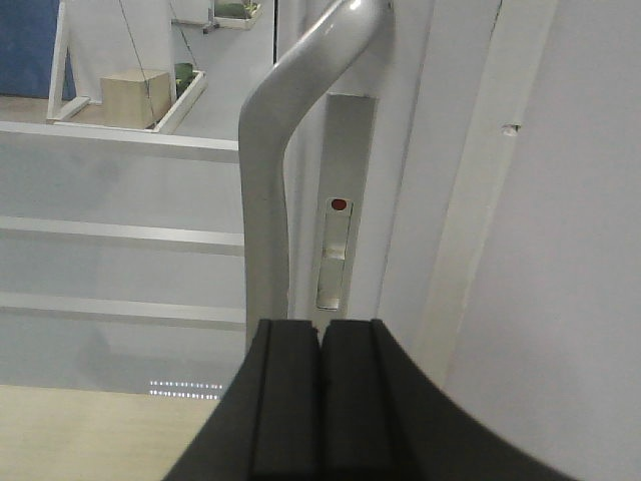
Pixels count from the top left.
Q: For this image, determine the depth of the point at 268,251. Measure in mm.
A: Depth: 254mm.
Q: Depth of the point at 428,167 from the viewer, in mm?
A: About 272mm.
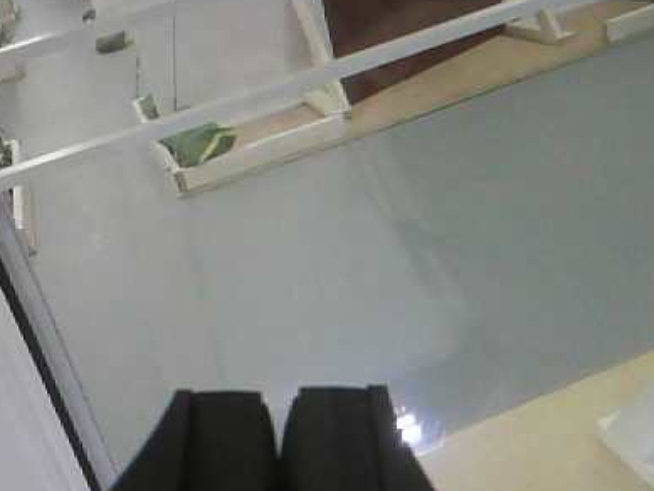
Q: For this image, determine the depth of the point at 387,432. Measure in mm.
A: Depth: 102mm.
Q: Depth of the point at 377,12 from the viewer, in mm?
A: About 522mm.
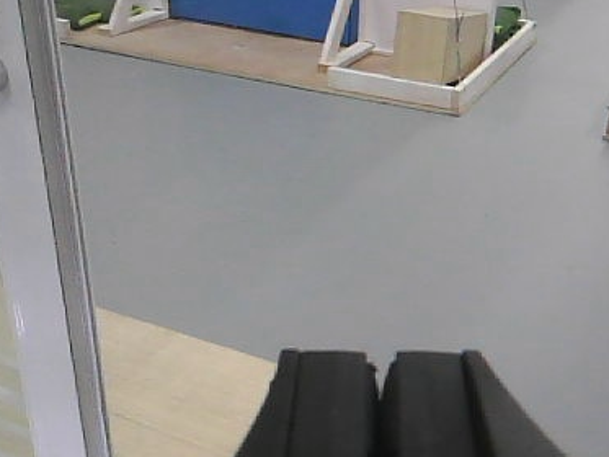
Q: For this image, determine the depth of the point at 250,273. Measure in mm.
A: Depth: 1895mm.
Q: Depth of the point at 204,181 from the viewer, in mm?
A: About 2335mm.
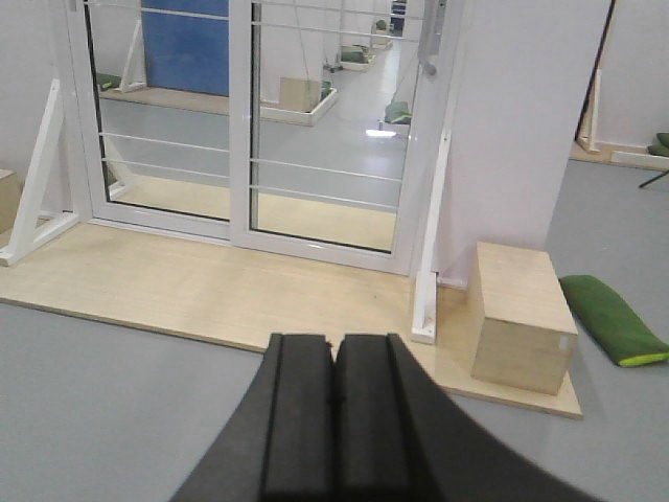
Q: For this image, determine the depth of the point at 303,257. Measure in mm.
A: Depth: 1979mm.
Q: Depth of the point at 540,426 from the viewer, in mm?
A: About 1322mm.
